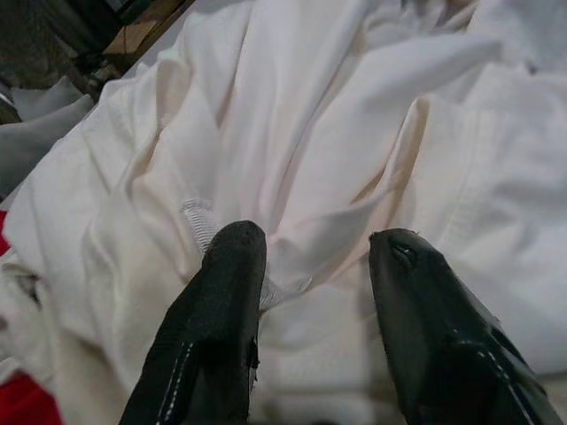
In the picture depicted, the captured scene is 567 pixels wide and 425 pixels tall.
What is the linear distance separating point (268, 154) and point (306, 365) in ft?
0.246

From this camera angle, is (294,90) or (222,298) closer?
(222,298)

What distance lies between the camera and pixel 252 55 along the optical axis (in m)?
0.161

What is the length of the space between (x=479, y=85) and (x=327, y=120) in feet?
0.213

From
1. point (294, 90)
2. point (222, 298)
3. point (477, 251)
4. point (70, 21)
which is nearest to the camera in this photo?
point (222, 298)

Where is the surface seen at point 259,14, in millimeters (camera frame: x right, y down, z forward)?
(-13, -99, 175)

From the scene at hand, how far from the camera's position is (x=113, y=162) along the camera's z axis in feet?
0.506

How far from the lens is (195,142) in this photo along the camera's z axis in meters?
0.139

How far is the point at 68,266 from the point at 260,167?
7.7 cm

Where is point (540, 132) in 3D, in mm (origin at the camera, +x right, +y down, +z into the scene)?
(82, -27, 115)

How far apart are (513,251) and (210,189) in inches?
3.92

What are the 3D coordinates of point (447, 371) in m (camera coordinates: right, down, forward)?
(0.029, 0.028, 0.065)

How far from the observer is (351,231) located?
11.7cm

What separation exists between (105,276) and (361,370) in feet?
0.278

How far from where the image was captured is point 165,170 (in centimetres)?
13.2

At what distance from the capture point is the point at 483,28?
0.177 meters

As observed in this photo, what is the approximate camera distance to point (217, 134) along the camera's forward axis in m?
0.143

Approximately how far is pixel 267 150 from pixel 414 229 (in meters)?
0.060

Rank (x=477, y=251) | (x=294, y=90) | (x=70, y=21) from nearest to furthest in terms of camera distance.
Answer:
(x=477, y=251) < (x=294, y=90) < (x=70, y=21)

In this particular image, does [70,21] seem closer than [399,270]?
No

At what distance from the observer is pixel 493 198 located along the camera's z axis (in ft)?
0.351

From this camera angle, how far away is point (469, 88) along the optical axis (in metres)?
0.142

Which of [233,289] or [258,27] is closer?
[233,289]
